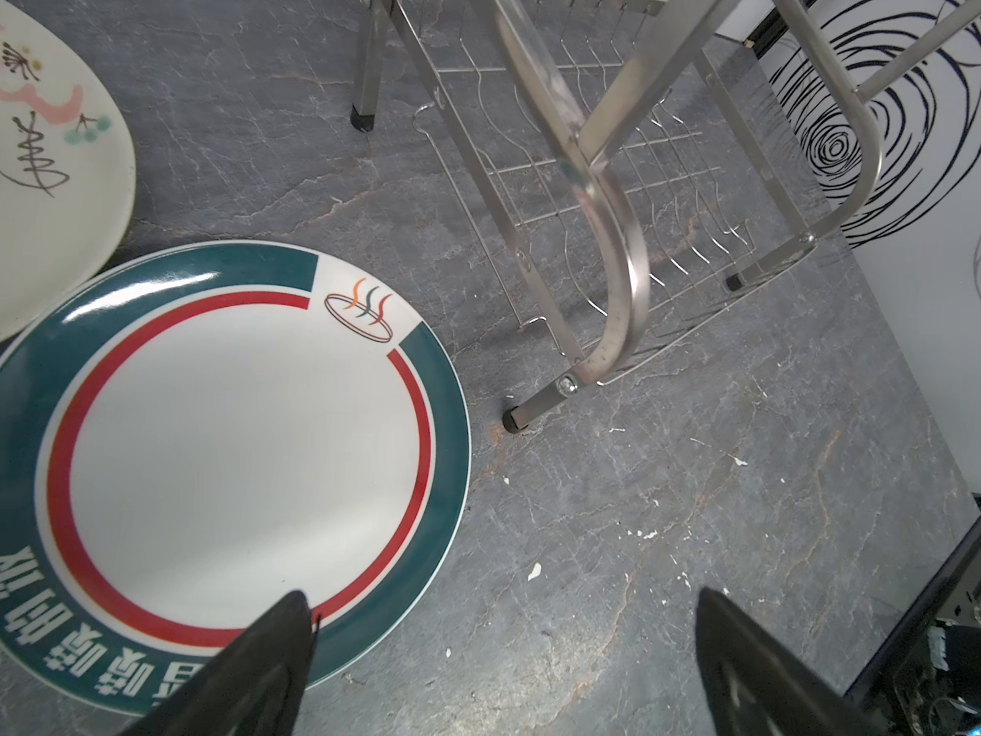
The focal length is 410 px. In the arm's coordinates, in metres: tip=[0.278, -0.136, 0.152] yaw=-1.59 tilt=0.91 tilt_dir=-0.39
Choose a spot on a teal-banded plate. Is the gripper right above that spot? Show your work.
Teal-banded plate: pixel (213, 448)
Going straight down, the gripper lands at: (392, 575)
Error right in the picture ≈ -0.088 m
Error up in the picture ≈ 0.056 m
Picture right, in the arm's axes = (cos(yaw), sin(yaw)) = (cos(-1.59), sin(-1.59)) = (-0.019, -1.000)
Picture up, in the arm's axes = (-sin(yaw), cos(yaw)) = (1.000, -0.019)
Move = error right × picture right + error up × picture up = -0.088 × (-0.019, -1.000) + 0.056 × (1.000, -0.019) = (0.058, 0.087) m
Target = tip + move = (0.278, -0.136) + (0.058, 0.087) = (0.336, -0.049) m
Length of the move = √(0.058² + 0.087²) = 0.105 m
Lined up (within 0.02 m)? 0.105 ≥ 0.02, so no
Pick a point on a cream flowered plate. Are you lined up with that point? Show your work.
Cream flowered plate: pixel (26, 136)
Going straight down, the gripper lands at: (392, 575)
Error right in the picture ≈ -0.191 m
Error up in the picture ≈ 0.189 m
Picture right, in the arm's axes = (cos(yaw), sin(yaw)) = (cos(-1.59), sin(-1.59)) = (-0.019, -1.000)
Picture up, in the arm's axes = (-sin(yaw), cos(yaw)) = (1.000, -0.019)
Move = error right × picture right + error up × picture up = -0.191 × (-0.019, -1.000) + 0.189 × (1.000, -0.019) = (0.193, 0.187) m
Target = tip + move = (0.278, -0.136) + (0.193, 0.187) = (0.471, 0.051) m
Length of the move = √(0.193² + 0.187²) = 0.269 m
Lined up (within 0.02 m)? 0.269 ≥ 0.02, so no
